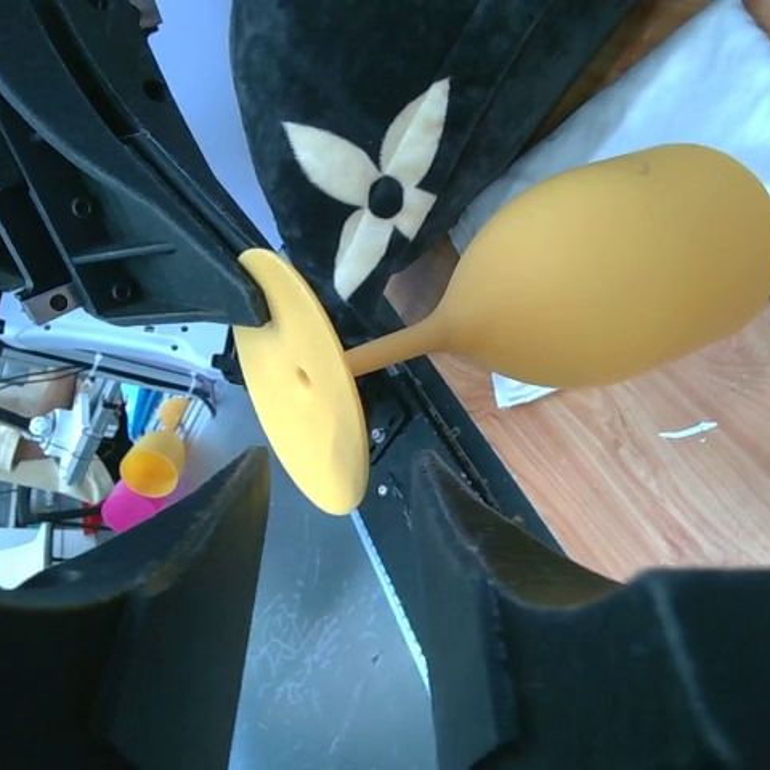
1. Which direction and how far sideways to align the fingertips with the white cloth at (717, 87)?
221 mm right
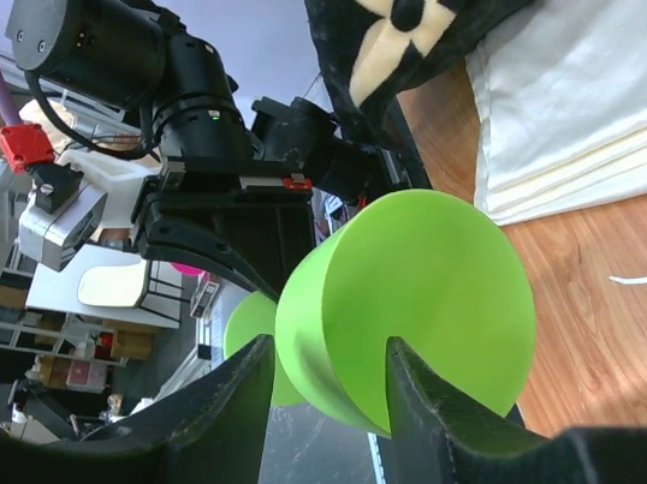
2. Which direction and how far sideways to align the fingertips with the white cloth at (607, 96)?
183 mm right
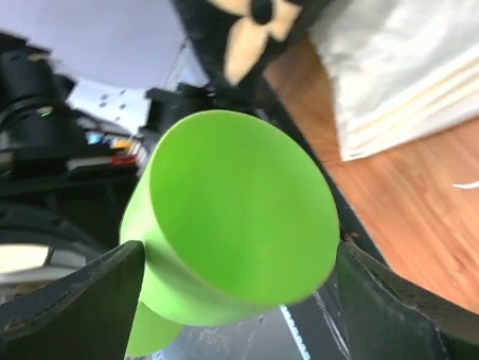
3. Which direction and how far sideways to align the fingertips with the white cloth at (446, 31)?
173 mm right
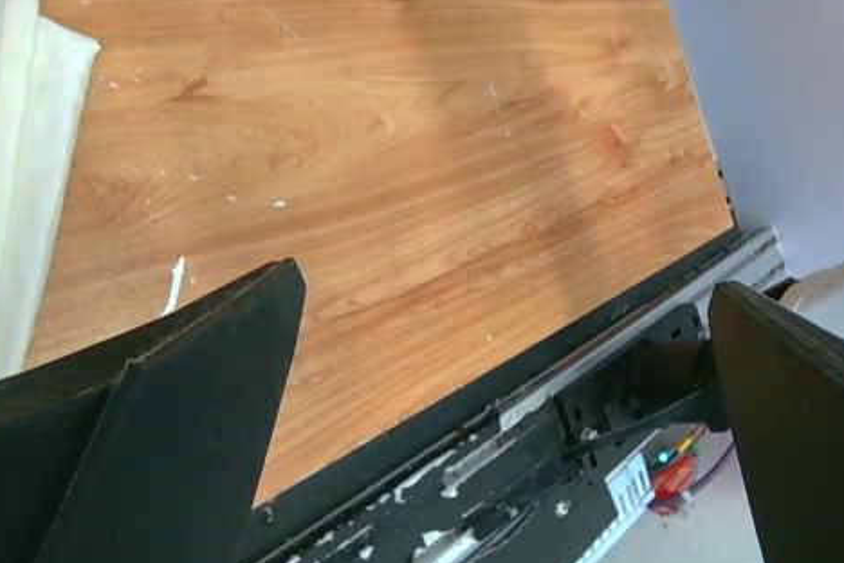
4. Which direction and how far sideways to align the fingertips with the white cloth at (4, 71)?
207 mm left
